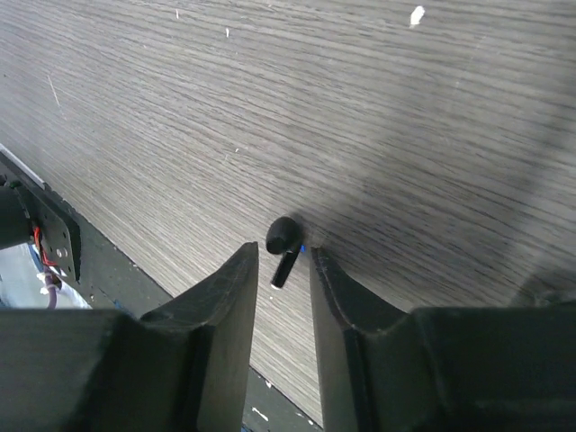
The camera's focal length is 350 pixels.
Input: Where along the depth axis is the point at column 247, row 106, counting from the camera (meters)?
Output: Around 0.152 m.
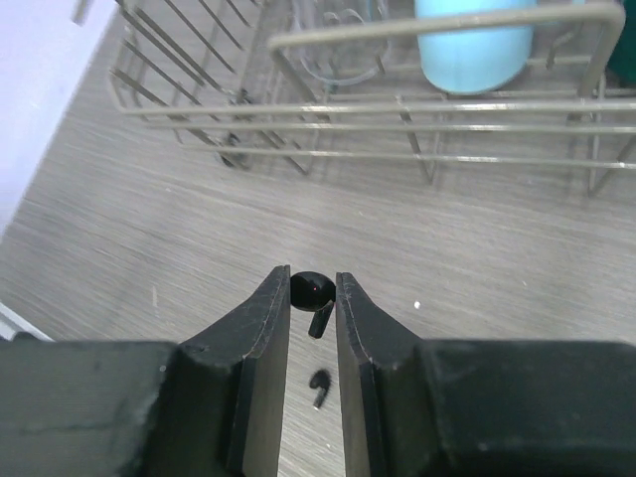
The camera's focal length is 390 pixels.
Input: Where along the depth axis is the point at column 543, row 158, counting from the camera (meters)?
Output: Around 0.305 m.
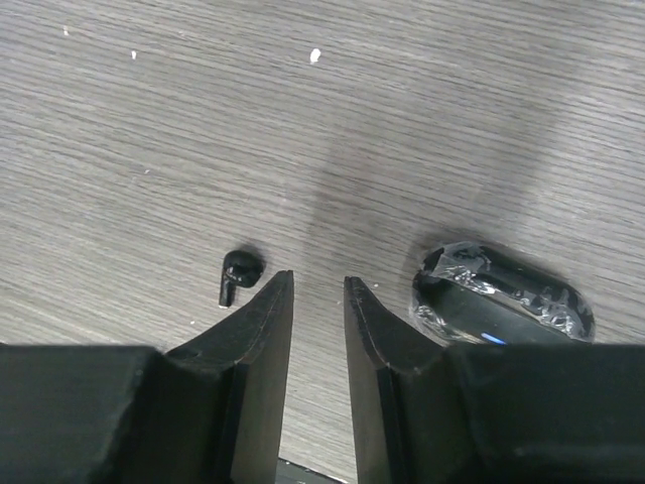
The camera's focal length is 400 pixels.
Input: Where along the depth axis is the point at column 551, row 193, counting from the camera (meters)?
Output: Around 0.147 m.
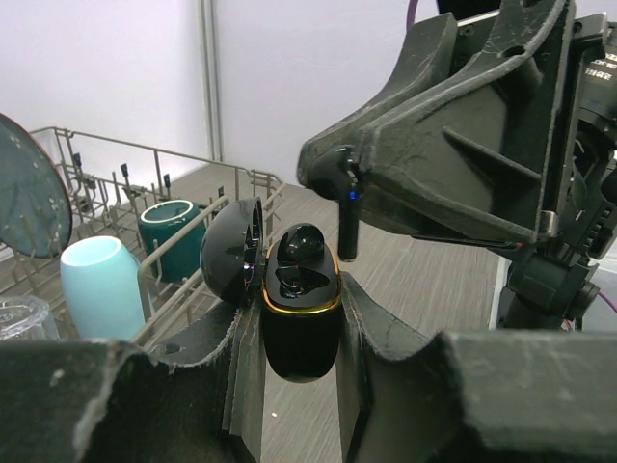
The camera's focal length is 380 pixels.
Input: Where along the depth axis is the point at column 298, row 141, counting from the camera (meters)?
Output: Around 0.886 m.
